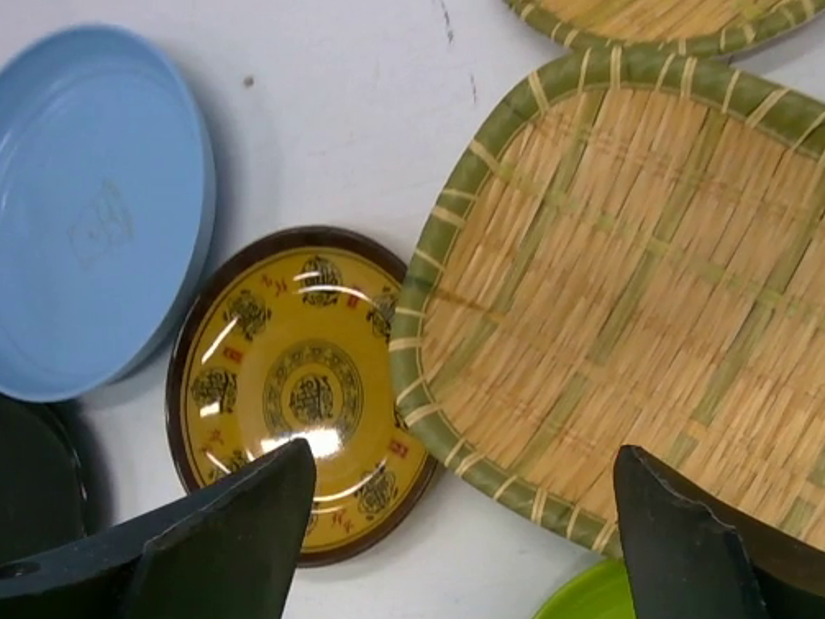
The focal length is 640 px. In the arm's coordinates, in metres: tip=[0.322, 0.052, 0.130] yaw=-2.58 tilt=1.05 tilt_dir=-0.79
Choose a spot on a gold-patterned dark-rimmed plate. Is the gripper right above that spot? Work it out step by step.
Gold-patterned dark-rimmed plate: at (279, 358)
Going straight down, the gripper lands at: (563, 462)
Error right in the picture ≈ -0.141 m
Error up in the picture ≈ 0.048 m
Picture right, in the arm's axes = (cos(yaw), sin(yaw)) = (cos(-2.58), sin(-2.58)) = (-0.846, -0.533)
Picture up, in the arm's axes = (-sin(yaw), cos(yaw)) = (0.533, -0.846)
Move = error right × picture right + error up × picture up = -0.141 × (-0.846, -0.533) + 0.048 × (0.533, -0.846) = (0.145, 0.035) m
New position = tip + move = (0.322, 0.052) + (0.145, 0.035) = (0.467, 0.087) m
Length of the move = √(0.145² + 0.035²) = 0.149 m
Lined up (within 0.02 m)? 0.149 ≥ 0.02, so no
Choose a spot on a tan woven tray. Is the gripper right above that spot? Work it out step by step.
Tan woven tray: at (688, 18)
Going straight down, the gripper lands at: (563, 462)
Error right in the picture ≈ 0.049 m
Error up in the picture ≈ 0.164 m
Picture right, in the arm's axes = (cos(yaw), sin(yaw)) = (cos(-2.58), sin(-2.58)) = (-0.846, -0.533)
Picture up, in the arm's axes = (-sin(yaw), cos(yaw)) = (0.533, -0.846)
Move = error right × picture right + error up × picture up = 0.049 × (-0.846, -0.533) + 0.164 × (0.533, -0.846) = (0.046, -0.165) m
New position = tip + move = (0.322, 0.052) + (0.046, -0.165) = (0.368, -0.113) m
Length of the move = √(0.046² + (-0.165)²) = 0.171 m
Lined up (within 0.02 m)? 0.171 ≥ 0.02, so no
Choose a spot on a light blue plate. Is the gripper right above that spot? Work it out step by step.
Light blue plate: at (89, 169)
Going straight down, the gripper lands at: (563, 462)
Error right in the picture ≈ -0.279 m
Error up in the picture ≈ 0.165 m
Picture right, in the arm's axes = (cos(yaw), sin(yaw)) = (cos(-2.58), sin(-2.58)) = (-0.846, -0.533)
Picture up, in the arm's axes = (-sin(yaw), cos(yaw)) = (0.533, -0.846)
Move = error right × picture right + error up × picture up = -0.279 × (-0.846, -0.533) + 0.165 × (0.533, -0.846) = (0.324, 0.009) m
New position = tip + move = (0.322, 0.052) + (0.324, 0.009) = (0.646, 0.061) m
Length of the move = √(0.324² + 0.009²) = 0.324 m
Lined up (within 0.02 m)? 0.324 ≥ 0.02, so no
